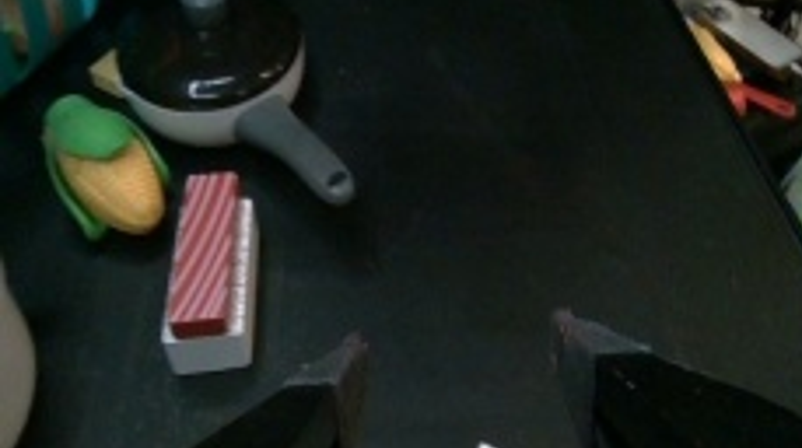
The red striped block is at a depth of 10.3 inches.
Checking the toy corn cob at column 106, row 173 against the white pot at column 15, row 351, the farther from the camera turns out to be the toy corn cob.
Width-wise, the red striped block comes in at 1.0 inches.
The pan appears at a camera distance of 12.1 inches.
